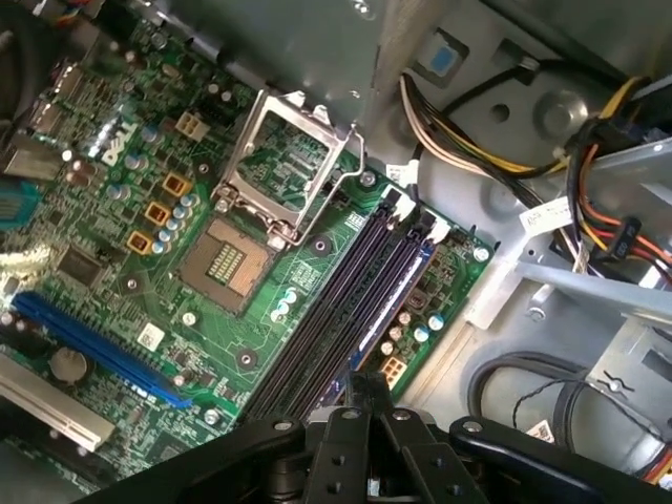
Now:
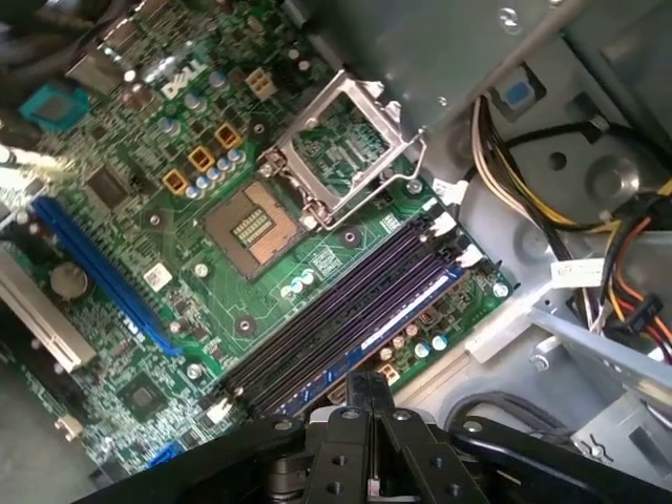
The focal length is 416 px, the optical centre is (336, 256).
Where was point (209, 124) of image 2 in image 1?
[156, 178]
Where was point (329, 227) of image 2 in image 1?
[297, 242]
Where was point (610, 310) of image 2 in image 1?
[592, 242]
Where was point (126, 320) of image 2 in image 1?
[133, 386]
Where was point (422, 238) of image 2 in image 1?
[389, 227]
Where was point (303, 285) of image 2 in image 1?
[289, 304]
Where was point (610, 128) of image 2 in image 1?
[541, 66]
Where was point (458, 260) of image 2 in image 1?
[429, 238]
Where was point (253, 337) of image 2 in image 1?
[258, 368]
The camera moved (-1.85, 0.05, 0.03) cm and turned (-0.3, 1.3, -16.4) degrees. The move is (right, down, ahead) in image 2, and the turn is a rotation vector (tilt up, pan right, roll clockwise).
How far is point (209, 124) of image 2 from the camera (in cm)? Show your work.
Same point in image 1: (156, 178)
Lens distortion: small
Without the rotation = (156, 178) rotated by (0.3, -1.3, 16.4) degrees = (175, 125)
Disparity in x = 175 - 209 = -34 px
Pixels from centre = 175 - 336 = -161 px
Depth = (focal length * move right - pixels from centre * move ahead) / disparity = (416 * (-1.85) - (-161) * 0.03) / (-34) = (-769.6 - (-4.83)) / (-34) = -764.77 / (-34) = 22.5 cm
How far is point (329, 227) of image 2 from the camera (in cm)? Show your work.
Same point in image 1: (297, 242)
Lens distortion: small
Without the rotation = (297, 242) rotated by (0.3, -1.3, 16.4) degrees = (293, 228)
Disparity in x = 293 - 329 = -36 px
Pixels from centre = 293 - 336 = -43 px
Depth = (focal length * move right - pixels from centre * move ahead) / disparity = (416 * (-1.85) - (-43) * 0.03) / (-36) = (-769.6 - (-1.29)) / (-36) = -768.31 / (-36) = 21.3 cm
